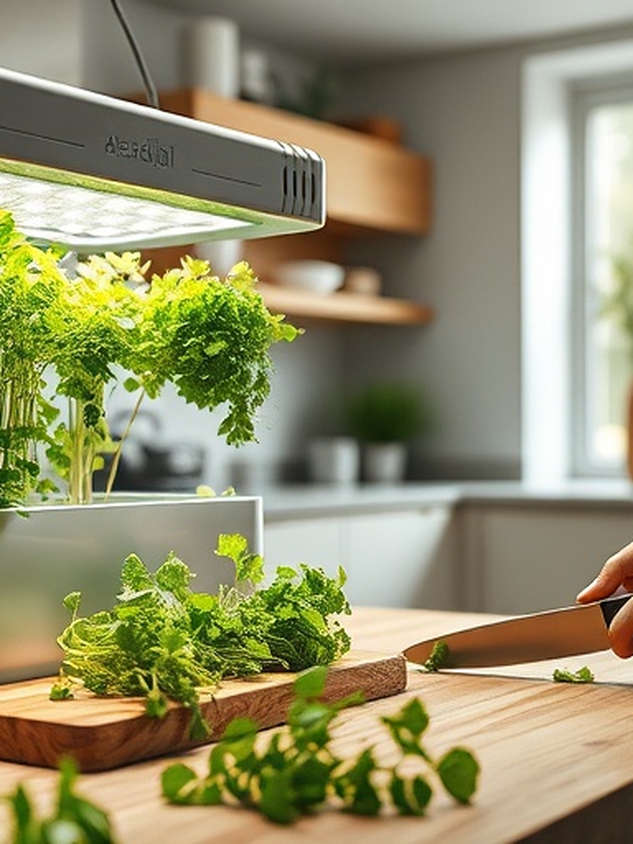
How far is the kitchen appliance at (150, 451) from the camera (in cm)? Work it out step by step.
Edges: (95, 475), (205, 475)
Actual size ≈ 27.3 cm
Size in the image = 205 - 95 = 110 px
Focal length ≈ 1380 px
Depth = focal length × actual size / size in the image = 1380 × 27.3 / 110 = 342.5 cm
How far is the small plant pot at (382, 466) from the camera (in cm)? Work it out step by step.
Edges: (361, 463), (407, 462)
Actual size ≈ 15.0 cm
Size in the image = √((407 - 361)² + (463 - 462)²) = 46 px
Depth = focal length × actual size / size in the image = 1380 × 15.0 / 46 = 450.0 cm
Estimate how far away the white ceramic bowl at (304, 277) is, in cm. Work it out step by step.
Edges: (274, 268), (343, 281)
Actual size ≈ 20.6 cm
Size in the image = √((343 - 274)² + (281 - 268)²) = 70 px
Depth = focal length × actual size / size in the image = 1380 × 20.6 / 70 = 406.1 cm
